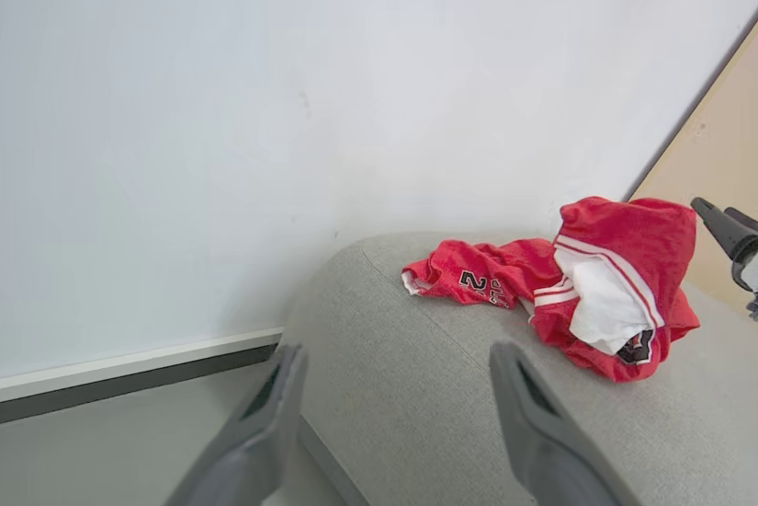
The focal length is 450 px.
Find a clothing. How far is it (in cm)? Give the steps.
Location: (593, 281)
Edges: (409, 289), (680, 289)
Size in pixels = 680 - 409 = 271 px
Actual size ~ 26.6 cm
Distance = focal length * actual size / size in pixels = 450 * 26.6 / 271 = 44.2 cm
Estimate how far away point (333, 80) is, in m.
0.528
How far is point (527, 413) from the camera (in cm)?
8.2
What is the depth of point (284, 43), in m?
0.463
